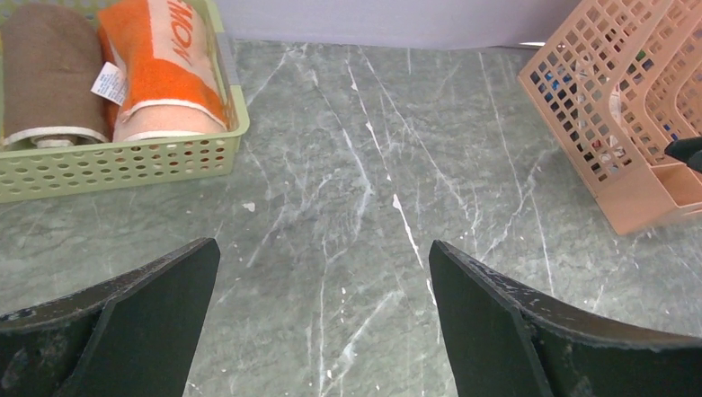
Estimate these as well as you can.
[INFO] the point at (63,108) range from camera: 0.340 m.
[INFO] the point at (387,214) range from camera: 0.471 m.
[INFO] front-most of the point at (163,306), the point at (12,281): The point at (163,306).
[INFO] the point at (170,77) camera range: 0.359 m.
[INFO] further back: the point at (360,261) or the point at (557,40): The point at (557,40).
